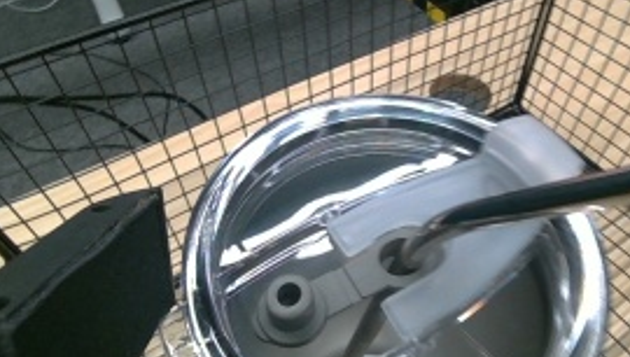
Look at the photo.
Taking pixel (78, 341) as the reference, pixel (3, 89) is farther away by 1.40 m.
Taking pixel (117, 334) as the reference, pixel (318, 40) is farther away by 1.43 m.
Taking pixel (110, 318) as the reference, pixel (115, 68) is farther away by 1.42 m.
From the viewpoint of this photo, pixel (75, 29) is 1.65 m away.
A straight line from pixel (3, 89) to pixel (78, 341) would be 1.64 m long.
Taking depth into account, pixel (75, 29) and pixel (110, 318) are 1.79 m apart.
